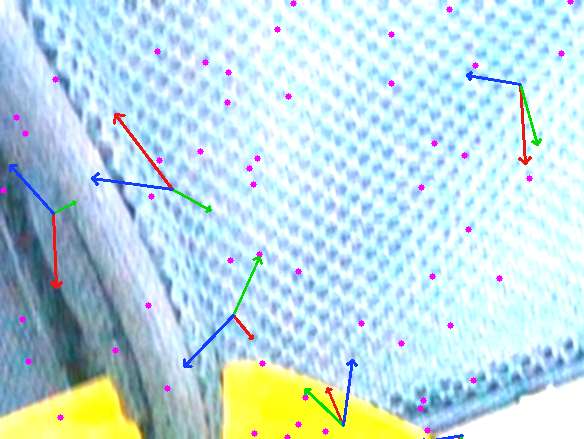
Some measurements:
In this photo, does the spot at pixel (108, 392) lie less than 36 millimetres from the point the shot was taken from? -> No.
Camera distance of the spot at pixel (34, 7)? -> 77 millimetres.
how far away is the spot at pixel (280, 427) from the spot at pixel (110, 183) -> 28 millimetres.
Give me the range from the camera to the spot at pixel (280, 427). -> 79 millimetres.
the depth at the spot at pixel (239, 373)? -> 89 millimetres.
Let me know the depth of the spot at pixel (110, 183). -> 80 millimetres.
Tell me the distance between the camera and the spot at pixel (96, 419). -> 80 millimetres.
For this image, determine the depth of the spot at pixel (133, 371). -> 81 millimetres.
